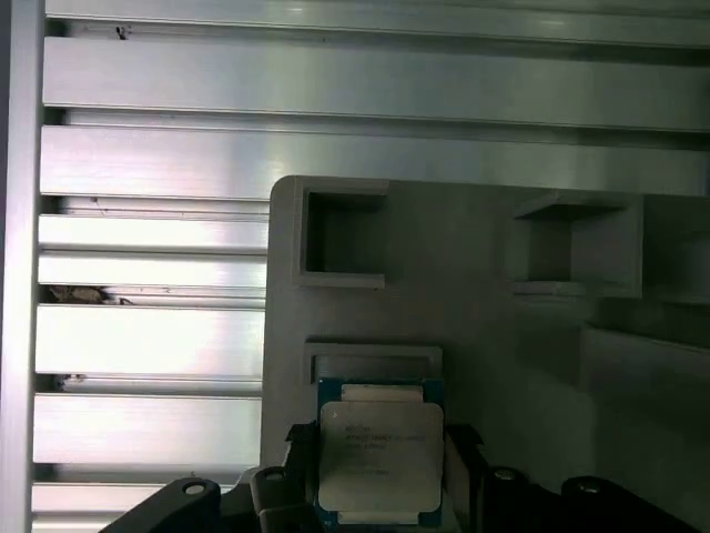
Say the depth of pixel (487,203). In cm, please. Format: JSON
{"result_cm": 19}

what depth is pixel (614,148) at
In cm, please. Format: JSON
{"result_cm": 20}

Which is more close to camera, pixel (85,178) or pixel (483,458)? Format: JSON
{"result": "pixel (483,458)"}

Pixel (85,178) from pixel (153,117), distance? In cm, please. Format: JSON
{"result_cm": 4}

Tell me the distance from the viewpoint to pixel (153,117). In cm, please. Format: JSON
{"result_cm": 19}

Distance of pixel (695,270) from the lens? In cm, please. Format: JSON
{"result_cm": 18}

How far off is pixel (165,414) from whoever took this picture? In cm, please. Format: JSON
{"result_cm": 19}

